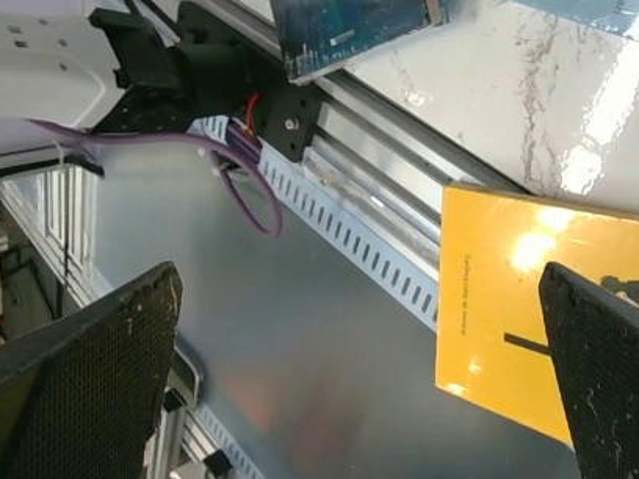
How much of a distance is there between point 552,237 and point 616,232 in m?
0.038

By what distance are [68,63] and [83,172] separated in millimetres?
509

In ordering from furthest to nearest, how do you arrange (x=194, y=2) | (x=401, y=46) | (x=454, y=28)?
(x=194, y=2) → (x=401, y=46) → (x=454, y=28)

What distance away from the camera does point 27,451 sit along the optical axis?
8.8 cm

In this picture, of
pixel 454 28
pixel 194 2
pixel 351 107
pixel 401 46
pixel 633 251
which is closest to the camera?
pixel 633 251

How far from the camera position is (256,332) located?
647 millimetres

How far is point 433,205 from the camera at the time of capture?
430mm

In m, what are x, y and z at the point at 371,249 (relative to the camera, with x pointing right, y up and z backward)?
(0.042, -0.007, -0.486)

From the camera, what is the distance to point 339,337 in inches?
21.63

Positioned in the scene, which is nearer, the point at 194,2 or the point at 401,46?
the point at 401,46

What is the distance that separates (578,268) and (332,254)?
0.225 metres

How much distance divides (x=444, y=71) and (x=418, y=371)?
234mm

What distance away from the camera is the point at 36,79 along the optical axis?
0.372 meters

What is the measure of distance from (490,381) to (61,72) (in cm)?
33.7

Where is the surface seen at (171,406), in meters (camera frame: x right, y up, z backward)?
(-0.186, -0.210, -0.811)

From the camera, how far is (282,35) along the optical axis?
17.96 inches

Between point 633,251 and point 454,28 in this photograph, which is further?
point 454,28

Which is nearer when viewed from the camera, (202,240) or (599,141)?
(599,141)

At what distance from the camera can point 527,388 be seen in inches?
15.25

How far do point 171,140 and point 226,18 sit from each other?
13.3 centimetres

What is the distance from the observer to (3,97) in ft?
1.217

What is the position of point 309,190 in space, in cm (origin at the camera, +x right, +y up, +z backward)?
(-0.8, 4.2, -52.2)

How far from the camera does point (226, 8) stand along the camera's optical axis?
0.539 meters
